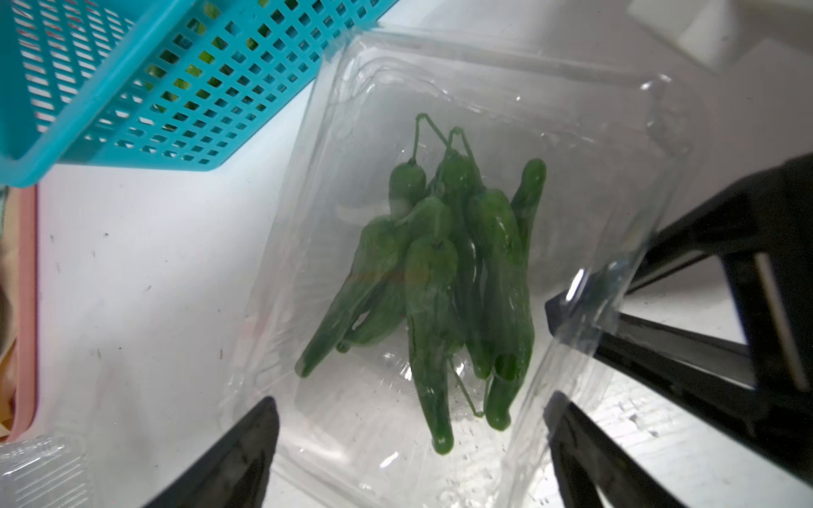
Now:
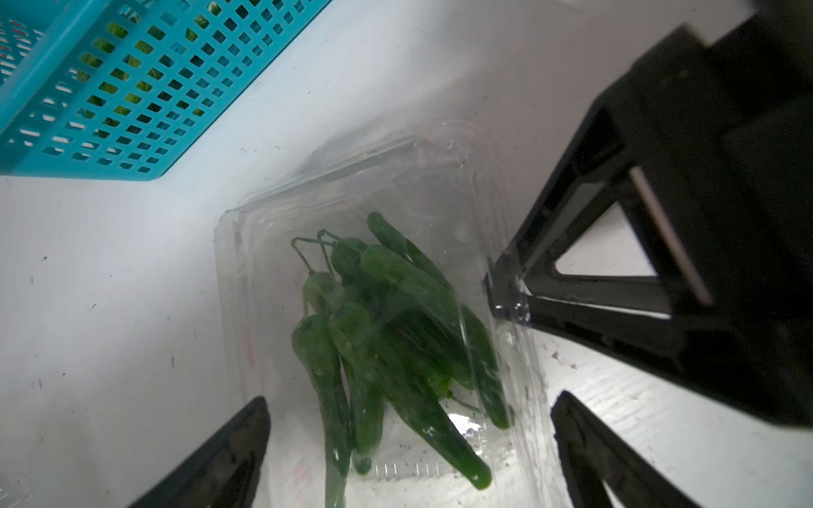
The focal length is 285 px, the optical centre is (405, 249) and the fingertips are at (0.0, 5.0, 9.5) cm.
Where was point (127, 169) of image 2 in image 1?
[189, 160]
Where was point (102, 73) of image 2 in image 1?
[178, 69]
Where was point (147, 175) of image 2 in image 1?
[207, 166]
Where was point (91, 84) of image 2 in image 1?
[166, 80]
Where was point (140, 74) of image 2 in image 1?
[212, 70]
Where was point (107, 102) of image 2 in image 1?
[178, 98]
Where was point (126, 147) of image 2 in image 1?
[190, 140]
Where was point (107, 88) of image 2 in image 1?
[180, 84]
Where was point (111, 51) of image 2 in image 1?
[189, 47]
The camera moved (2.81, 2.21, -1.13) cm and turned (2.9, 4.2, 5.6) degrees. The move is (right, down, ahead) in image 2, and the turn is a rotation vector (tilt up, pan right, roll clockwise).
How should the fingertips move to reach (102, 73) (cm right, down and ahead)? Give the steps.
Match in image 1: (178, 69)
Lens distortion: small
Corrected for the turn = (178, 69) rotated by (-2.9, -4.2, -5.6) degrees = (132, 102)
Disparity in x = 132 - 102 = 30 px
Pixels from centre = 132 - 405 = -273 px
Depth = (focal length · move right - pixels from centre · move ahead) / disparity = (285 · 2.81 - (-273) · (-1.13)) / 30 = (800.85 - 308.49) / 30 = 492.36 / 30 = 16.4 cm
Right of the camera ≈ -17.5 cm
Down from the camera ≈ -9.6 cm
From the fingertips = (right, down, depth) - fingertips = (-17.5, -9.6, 16.4) - (0.0, 5.0, 9.5) = (-17.5, -14.6, 6.9) cm
Would closing now pinch that exact spot? no
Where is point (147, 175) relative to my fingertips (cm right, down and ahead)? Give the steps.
Match in image 1: (207, 166)
Lens distortion: small
Corrected for the turn = (207, 166) rotated by (-2.9, -4.2, -5.6) degrees = (170, 199)
Disparity in y = 199 - 175 = 24 px
Pixels from centre = 199 - 249 = -50 px
Depth = (focal length · move down - pixels from centre · move ahead) / disparity = (285 · 2.21 - (-50) · (-1.13)) / 24 = (629.85 - 56.5) / 24 = 573.35 / 24 = 23.9 cm
Right of the camera ≈ -21.6 cm
Down from the camera ≈ -5.9 cm
From the fingertips = (right, down, depth) - fingertips = (-21.6, -5.9, 23.9) - (0.0, 5.0, 9.5) = (-21.6, -10.9, 14.4) cm
Would closing now pinch that exact spot? no
